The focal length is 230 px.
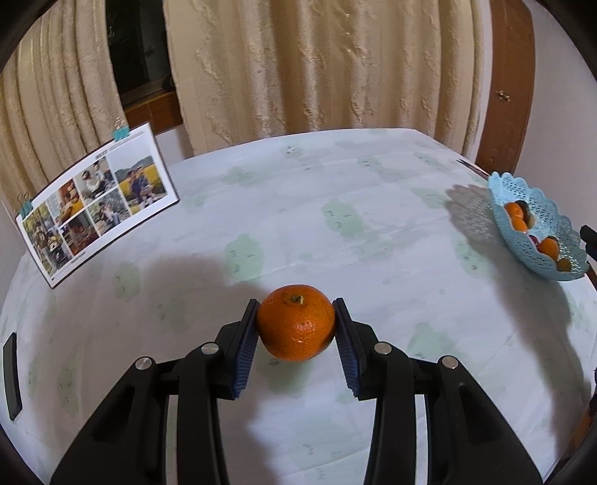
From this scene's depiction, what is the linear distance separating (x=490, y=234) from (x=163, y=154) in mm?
821

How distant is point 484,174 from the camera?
0.345m

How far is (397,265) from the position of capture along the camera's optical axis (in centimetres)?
21.1

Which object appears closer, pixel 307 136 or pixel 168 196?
pixel 168 196

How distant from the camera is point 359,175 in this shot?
1.104 feet

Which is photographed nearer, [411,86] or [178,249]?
[178,249]

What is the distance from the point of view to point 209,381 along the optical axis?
6.0cm

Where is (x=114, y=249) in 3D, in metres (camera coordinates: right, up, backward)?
(-0.270, -0.005, -0.262)

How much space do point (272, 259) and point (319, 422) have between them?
157mm

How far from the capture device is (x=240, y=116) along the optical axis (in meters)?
0.540

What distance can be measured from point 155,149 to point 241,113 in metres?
0.338

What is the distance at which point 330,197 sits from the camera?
0.298 meters

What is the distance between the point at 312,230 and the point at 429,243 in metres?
0.136

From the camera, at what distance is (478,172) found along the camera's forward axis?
0.351 m

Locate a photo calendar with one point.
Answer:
(97, 202)

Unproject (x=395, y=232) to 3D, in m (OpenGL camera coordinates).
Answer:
(0.112, 0.016, -0.244)

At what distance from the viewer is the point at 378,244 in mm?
233

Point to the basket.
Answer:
(500,224)

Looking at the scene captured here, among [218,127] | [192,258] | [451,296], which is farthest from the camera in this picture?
[218,127]
